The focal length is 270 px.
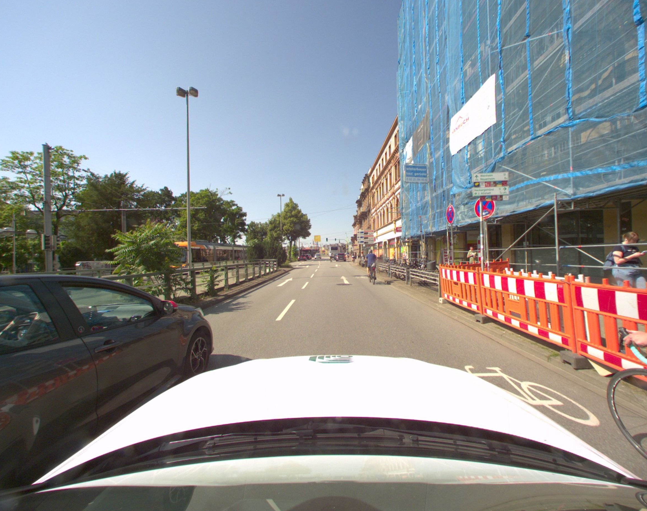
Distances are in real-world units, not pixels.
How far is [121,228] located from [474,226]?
31911mm

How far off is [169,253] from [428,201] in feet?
45.9

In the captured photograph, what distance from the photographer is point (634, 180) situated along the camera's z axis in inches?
205

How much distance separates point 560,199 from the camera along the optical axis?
6.55 m

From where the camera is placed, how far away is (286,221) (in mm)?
56426

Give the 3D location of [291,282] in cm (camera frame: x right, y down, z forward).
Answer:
(-184, 156, 1568)

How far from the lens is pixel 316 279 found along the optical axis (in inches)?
669

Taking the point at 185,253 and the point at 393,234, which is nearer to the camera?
the point at 185,253

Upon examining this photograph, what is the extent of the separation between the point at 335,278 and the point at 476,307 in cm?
1101

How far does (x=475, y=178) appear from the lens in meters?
6.33

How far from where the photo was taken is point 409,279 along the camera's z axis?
14229mm

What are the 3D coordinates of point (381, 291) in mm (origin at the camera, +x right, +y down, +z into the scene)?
(2318, 1436, 10735)

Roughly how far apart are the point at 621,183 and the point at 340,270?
20.0 meters

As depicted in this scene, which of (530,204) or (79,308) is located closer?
(79,308)

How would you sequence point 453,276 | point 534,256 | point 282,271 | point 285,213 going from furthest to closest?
point 285,213
point 282,271
point 534,256
point 453,276

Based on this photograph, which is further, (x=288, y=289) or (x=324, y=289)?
(x=288, y=289)

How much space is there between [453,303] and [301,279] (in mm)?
10878

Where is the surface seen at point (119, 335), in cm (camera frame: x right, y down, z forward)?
(-175, 68, 235)

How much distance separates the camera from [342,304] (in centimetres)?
829

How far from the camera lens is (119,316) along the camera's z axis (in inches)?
89.8

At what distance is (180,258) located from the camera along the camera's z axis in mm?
8941

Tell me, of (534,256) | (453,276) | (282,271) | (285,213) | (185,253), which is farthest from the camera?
(285,213)

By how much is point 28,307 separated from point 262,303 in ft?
24.2
